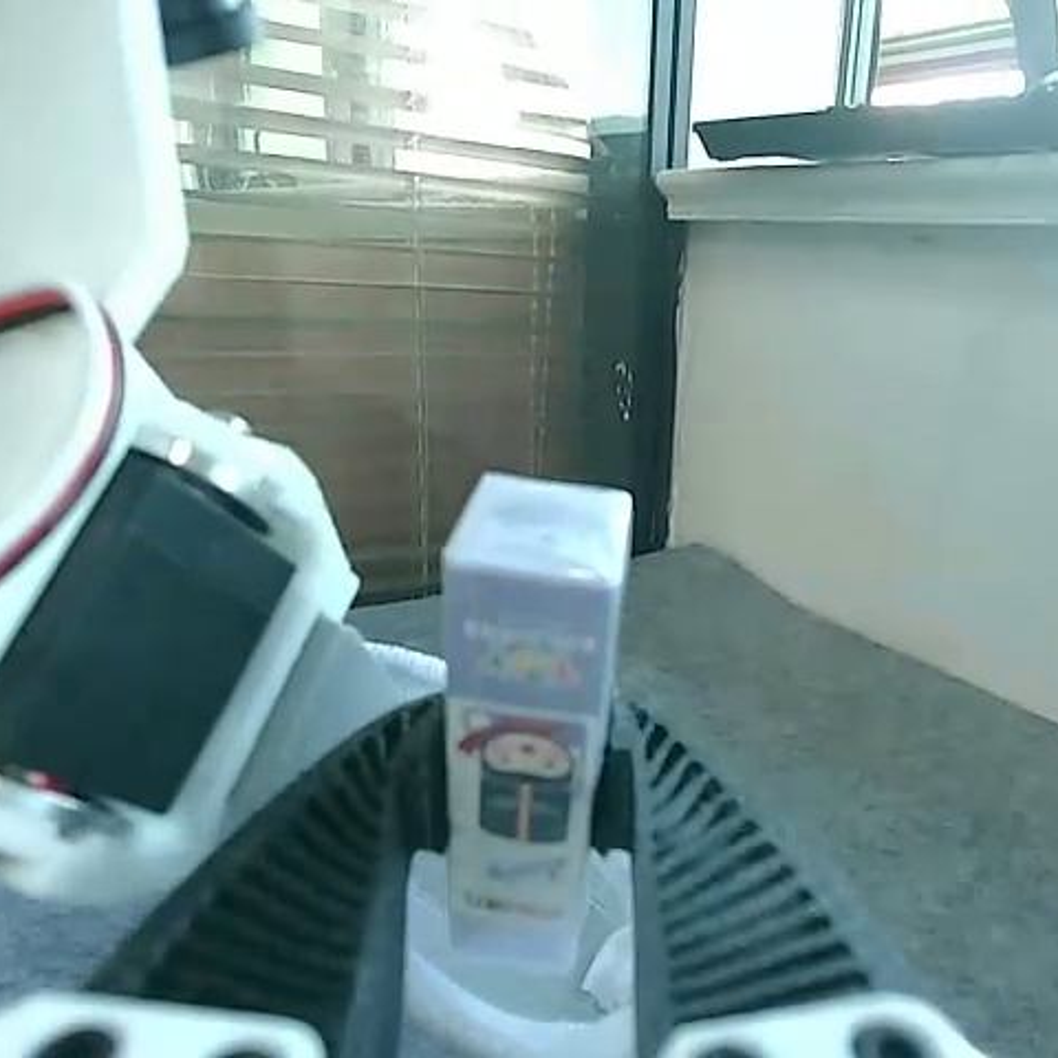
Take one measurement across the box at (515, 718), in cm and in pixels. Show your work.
Actual size ~ 1.8 cm
Opposite edges: (446, 710), (606, 730)
Size in the image = sqrt((606 - 446)**2 + (730 - 710)**2) = 161 px
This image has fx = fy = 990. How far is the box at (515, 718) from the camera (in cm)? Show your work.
Depth = focal length * actual size / size in the image = 990 * 1.8 / 161 = 11.1 cm
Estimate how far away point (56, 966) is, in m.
0.32
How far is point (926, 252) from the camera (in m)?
0.49
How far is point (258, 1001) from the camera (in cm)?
7.9
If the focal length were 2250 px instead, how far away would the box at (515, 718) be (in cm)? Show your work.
Depth = focal length * actual size / size in the image = 2250 * 1.8 / 161 = 25.2 cm
